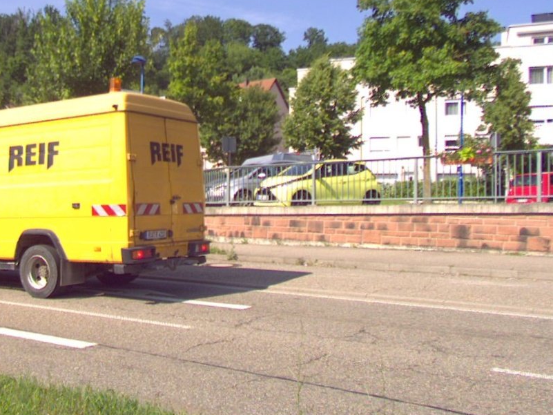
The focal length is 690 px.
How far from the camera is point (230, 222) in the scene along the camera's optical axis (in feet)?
57.7

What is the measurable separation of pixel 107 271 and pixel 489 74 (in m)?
11.2

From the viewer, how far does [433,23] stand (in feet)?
55.2

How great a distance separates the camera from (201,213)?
10.2 m

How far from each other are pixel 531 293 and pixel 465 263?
286cm

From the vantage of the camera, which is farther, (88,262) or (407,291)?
(407,291)

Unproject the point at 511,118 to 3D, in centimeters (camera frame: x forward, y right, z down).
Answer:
(4729, 1413, -544)

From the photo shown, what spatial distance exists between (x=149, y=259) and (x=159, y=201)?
0.80 meters

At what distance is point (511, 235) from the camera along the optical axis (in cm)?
1492

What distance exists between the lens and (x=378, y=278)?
39.1 feet

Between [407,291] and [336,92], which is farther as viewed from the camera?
[336,92]

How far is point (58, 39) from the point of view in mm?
21420

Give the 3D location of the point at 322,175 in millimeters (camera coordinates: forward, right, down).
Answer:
(16802, 994, -731)

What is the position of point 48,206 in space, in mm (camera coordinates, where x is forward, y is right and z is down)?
(9140, -3113, 7)

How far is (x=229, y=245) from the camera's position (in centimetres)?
1720

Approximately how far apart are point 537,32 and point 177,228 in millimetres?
53547

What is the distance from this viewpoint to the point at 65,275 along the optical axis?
9088 millimetres

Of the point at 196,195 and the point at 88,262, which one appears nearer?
the point at 88,262

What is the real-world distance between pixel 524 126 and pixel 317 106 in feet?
47.1

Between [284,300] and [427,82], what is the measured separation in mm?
8287

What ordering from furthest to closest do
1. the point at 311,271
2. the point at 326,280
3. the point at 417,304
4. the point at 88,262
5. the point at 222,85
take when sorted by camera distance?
the point at 222,85 → the point at 311,271 → the point at 326,280 → the point at 417,304 → the point at 88,262

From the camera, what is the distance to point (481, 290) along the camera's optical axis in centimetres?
1061

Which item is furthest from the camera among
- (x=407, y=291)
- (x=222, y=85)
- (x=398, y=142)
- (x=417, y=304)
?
(x=398, y=142)
